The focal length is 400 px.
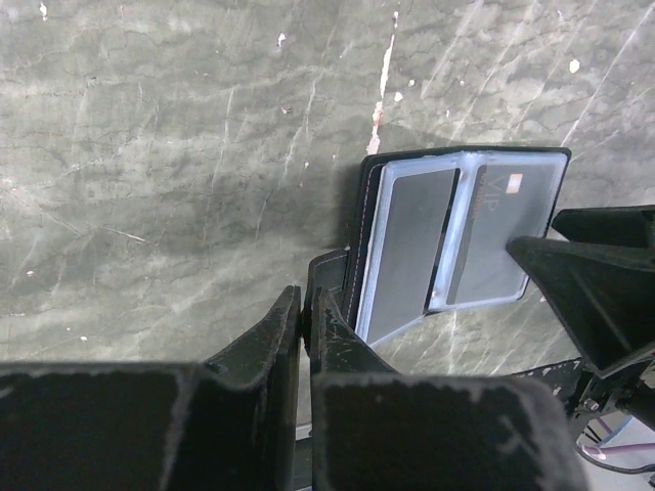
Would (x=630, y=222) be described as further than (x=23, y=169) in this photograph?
Yes

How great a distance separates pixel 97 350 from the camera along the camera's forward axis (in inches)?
6.88

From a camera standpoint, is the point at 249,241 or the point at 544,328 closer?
the point at 249,241

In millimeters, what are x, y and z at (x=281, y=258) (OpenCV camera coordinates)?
(-21, 5, 192)

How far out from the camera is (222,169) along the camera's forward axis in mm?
164

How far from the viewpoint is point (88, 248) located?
0.156 meters

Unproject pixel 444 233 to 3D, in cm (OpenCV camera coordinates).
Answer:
(6.2, -0.8, 20.9)

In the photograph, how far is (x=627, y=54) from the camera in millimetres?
228

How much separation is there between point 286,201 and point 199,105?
0.176ft

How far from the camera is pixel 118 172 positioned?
0.488 ft

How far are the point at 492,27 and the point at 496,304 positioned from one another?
0.160m

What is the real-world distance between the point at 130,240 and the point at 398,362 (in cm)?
17.8

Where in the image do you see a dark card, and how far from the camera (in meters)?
[409, 247], 0.196 meters

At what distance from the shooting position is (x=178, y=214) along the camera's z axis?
164 mm

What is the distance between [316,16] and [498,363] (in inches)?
10.79

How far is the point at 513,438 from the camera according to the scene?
3.1 cm

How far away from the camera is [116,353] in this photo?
17.9 centimetres

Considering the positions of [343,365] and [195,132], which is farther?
[195,132]
